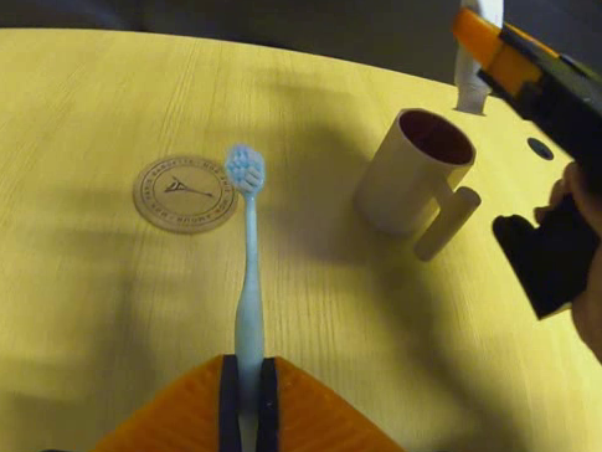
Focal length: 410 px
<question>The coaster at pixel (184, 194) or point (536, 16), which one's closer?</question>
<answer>coaster at pixel (184, 194)</answer>
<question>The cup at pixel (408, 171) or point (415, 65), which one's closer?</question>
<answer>cup at pixel (408, 171)</answer>
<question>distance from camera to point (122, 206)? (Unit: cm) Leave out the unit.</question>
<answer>30.1</answer>
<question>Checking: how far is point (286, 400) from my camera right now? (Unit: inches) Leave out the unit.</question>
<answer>4.4</answer>
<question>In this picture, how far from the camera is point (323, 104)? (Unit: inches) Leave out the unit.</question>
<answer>18.7</answer>
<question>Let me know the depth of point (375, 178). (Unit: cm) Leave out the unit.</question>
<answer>34.1</answer>
